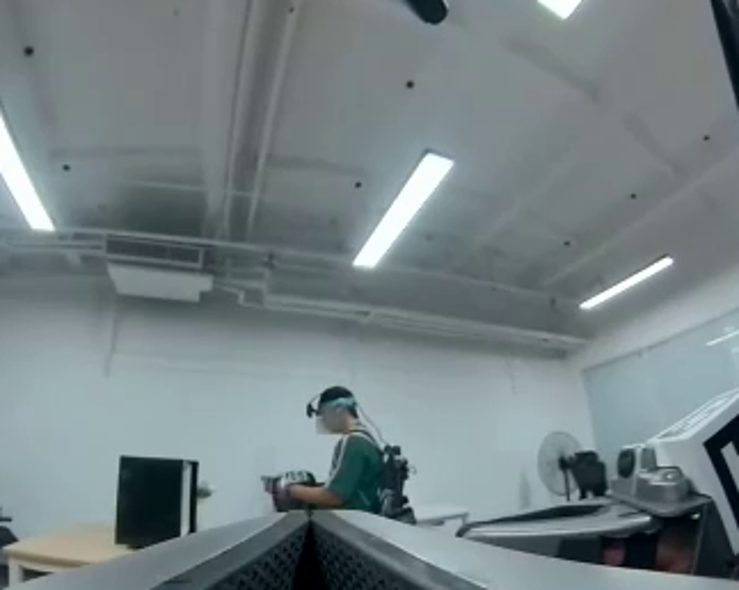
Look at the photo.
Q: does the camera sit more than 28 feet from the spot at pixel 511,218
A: no
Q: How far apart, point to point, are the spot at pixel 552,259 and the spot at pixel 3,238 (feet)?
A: about 21.4 feet
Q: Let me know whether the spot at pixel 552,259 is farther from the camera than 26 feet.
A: no
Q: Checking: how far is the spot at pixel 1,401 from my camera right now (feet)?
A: about 6.8 feet
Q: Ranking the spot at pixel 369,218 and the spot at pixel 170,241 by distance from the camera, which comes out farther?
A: the spot at pixel 369,218
